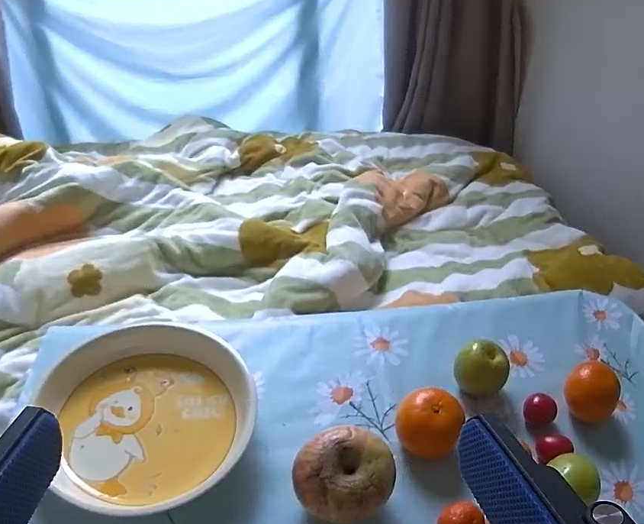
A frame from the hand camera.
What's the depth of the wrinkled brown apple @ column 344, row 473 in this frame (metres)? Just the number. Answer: 0.29
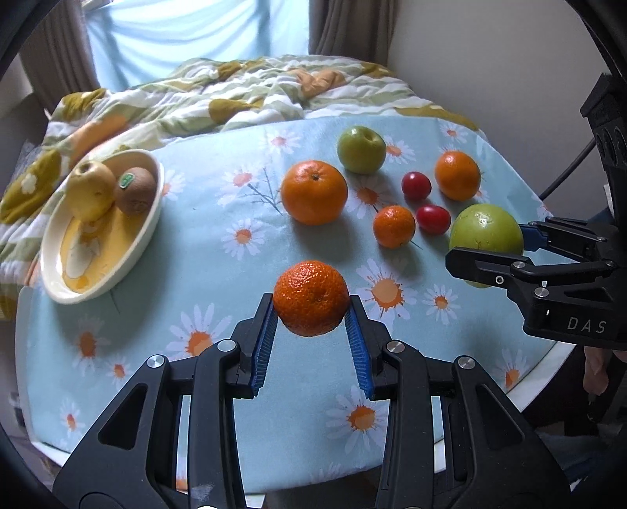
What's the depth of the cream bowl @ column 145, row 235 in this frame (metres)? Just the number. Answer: 0.17
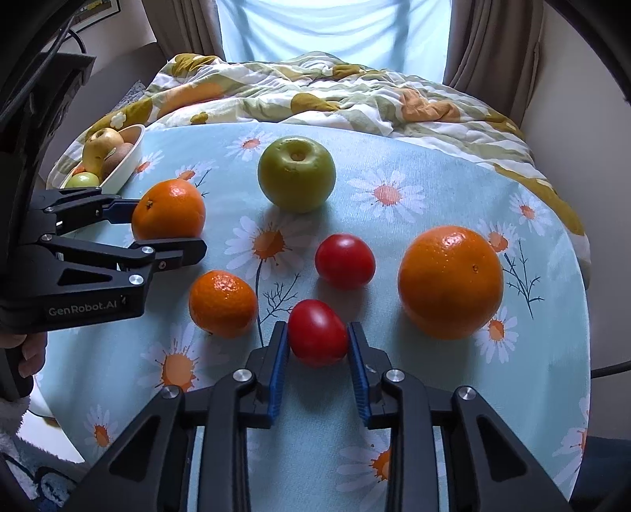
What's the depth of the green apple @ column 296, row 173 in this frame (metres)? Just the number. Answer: 0.13
